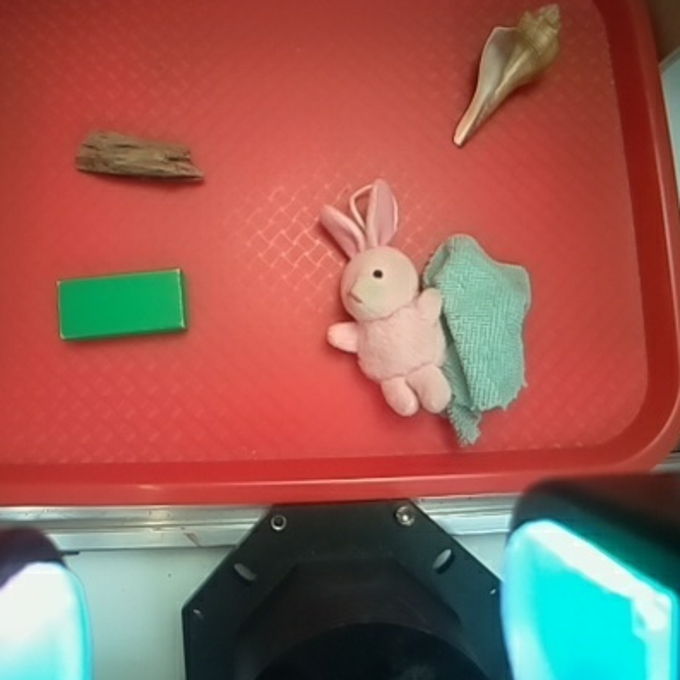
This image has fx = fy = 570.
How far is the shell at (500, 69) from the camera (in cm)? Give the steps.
Actual size ≈ 2.9 cm
Edge pixels: (483, 49), (518, 88)
Apparent size = sqrt((518 - 483)^2 + (88 - 49)^2) = 52 px
Depth = focal length * actual size / apparent size = 570 * 2.9 / 52 = 31.8 cm
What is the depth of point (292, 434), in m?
0.288
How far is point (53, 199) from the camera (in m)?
0.298
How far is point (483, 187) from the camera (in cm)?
30.4
